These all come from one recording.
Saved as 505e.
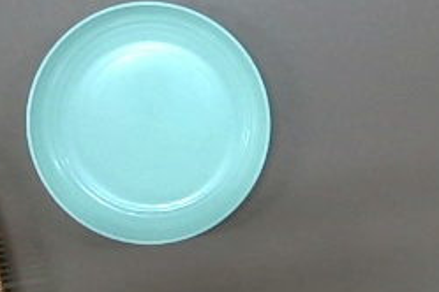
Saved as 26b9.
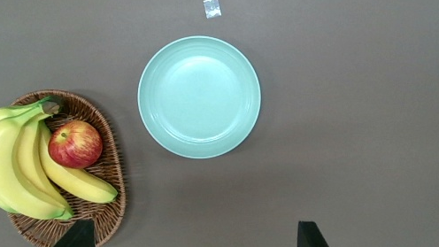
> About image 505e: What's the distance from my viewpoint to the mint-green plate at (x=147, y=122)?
57.0 centimeters.
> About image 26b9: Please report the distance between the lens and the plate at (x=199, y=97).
56.9 centimeters.
